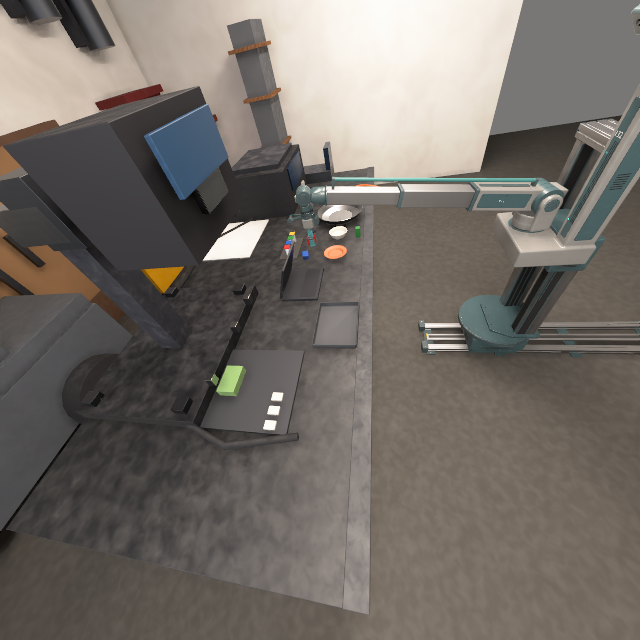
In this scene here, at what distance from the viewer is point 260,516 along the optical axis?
720mm

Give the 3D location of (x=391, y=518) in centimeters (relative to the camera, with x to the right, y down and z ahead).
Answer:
(36.5, 101.3, 133.1)

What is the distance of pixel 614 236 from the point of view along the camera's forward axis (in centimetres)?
237.1

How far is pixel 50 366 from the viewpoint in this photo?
5.293ft

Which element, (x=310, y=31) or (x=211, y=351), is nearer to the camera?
(x=211, y=351)

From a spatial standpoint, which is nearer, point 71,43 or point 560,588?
point 560,588

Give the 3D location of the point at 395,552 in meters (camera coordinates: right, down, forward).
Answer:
(0.360, 1.110, 1.245)

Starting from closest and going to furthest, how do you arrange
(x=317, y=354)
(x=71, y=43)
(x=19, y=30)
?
(x=317, y=354) < (x=19, y=30) < (x=71, y=43)

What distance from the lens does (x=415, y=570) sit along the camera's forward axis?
46.98 inches

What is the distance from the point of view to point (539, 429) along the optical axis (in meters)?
1.475

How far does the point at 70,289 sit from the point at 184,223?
2.738m

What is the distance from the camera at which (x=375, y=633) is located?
3.583ft

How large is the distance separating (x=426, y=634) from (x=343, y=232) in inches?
75.84

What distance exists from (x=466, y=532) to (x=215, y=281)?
182.3 centimetres

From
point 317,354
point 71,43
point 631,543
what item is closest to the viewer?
point 317,354

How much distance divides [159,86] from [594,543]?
5.333 metres

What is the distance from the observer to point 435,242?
277.9 centimetres

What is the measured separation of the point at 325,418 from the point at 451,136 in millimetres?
4106

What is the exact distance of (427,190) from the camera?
1.111 metres

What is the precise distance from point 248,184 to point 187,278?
766 millimetres

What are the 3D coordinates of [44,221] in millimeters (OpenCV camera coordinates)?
(-685, -245, 648)

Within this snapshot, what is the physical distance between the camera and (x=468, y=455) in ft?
4.765

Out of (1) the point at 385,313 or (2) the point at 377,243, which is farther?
(2) the point at 377,243
